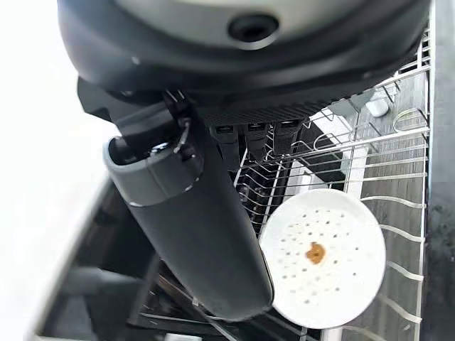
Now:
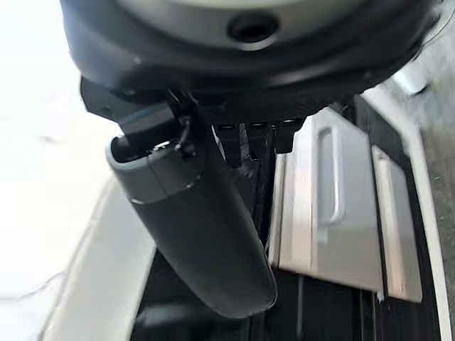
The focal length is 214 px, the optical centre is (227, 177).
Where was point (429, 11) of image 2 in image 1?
on the gripper
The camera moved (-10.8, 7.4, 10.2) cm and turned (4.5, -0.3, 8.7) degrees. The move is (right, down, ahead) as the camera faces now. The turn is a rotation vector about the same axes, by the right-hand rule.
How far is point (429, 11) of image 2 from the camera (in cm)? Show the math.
Same point in image 1: it moves with the camera, so can't triangulate
Depth by eye ≈ 4.7 cm
